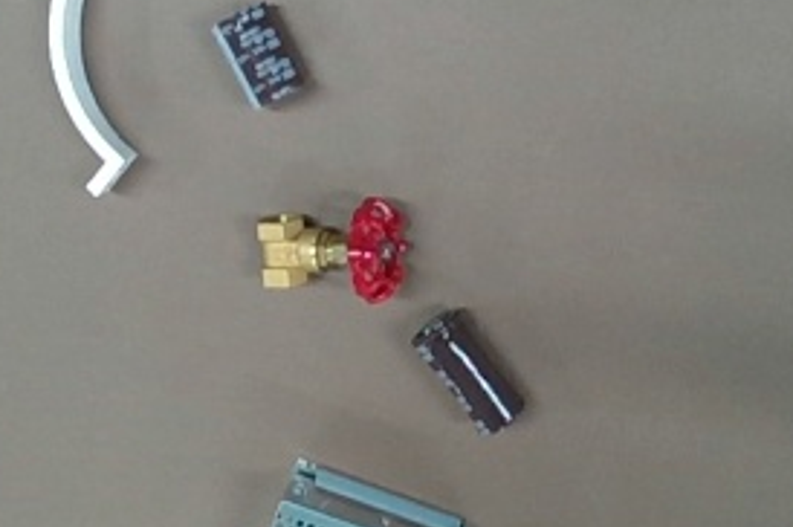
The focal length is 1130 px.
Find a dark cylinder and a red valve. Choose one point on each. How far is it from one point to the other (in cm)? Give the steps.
Dark cylinder: pixel (467, 374), depth ≈ 57.1 cm
Red valve: pixel (363, 250), depth ≈ 53.9 cm
Difference in the image plane ≈ 8.3 cm
Depth difference = 57.1 - 53.9 = 3.2 cm
Straight-line distance = sqrt(difference in the image plane^2 + depth difference^2) = sqrt(8.3^2 + 3.2^2) = 8.9 cm
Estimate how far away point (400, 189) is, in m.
0.579
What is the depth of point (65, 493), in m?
0.634
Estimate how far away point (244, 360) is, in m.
0.607
